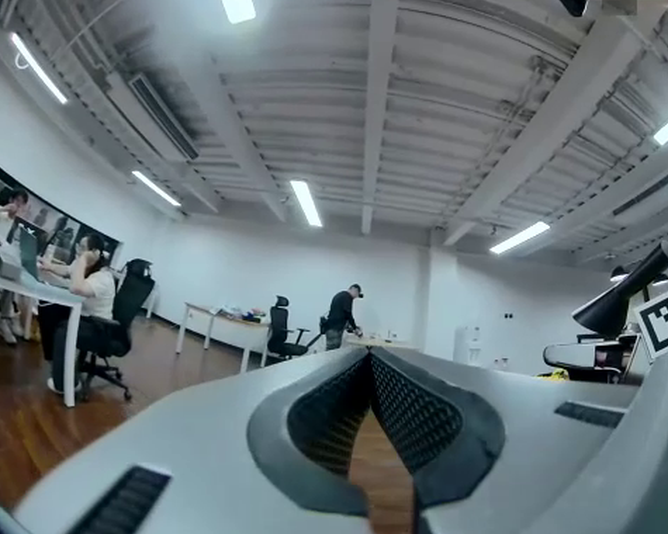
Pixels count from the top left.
lens-to-spot at pixel (280,169) distance	2.95 m.
the spot at pixel (374,82) z-depth	1.16 m.
the spot at pixel (265,118) depth value	2.05 m.
which nearer the spot at pixel (303,48) or the spot at pixel (471,162)	The spot at pixel (303,48).
depth reading for the spot at pixel (544,219)	2.49 m.
the spot at pixel (509,350) ↔ the spot at pixel (303,48) distance	5.42 m.
the spot at pixel (509,350) depth value	3.22 m.
